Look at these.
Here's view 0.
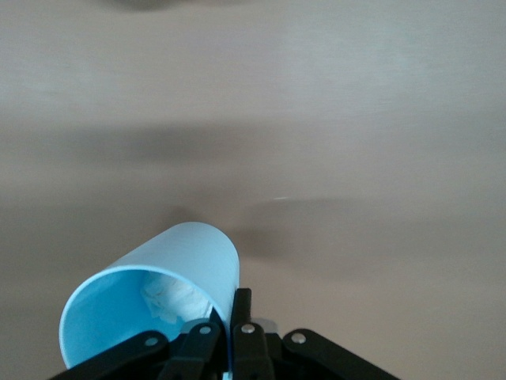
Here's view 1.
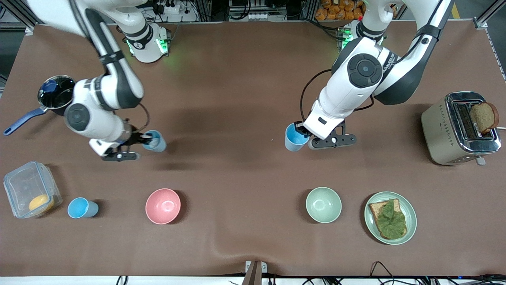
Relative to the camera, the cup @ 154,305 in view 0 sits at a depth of 20.4 centimetres.
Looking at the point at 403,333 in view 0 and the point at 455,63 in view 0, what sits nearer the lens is the point at 455,63 in view 0.
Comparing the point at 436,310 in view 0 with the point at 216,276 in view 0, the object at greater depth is the point at 436,310 in view 0.
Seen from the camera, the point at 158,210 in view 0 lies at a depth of 25.9 centimetres.
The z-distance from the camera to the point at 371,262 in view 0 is 26.0 centimetres.
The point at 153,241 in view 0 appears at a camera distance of 17.4 centimetres.
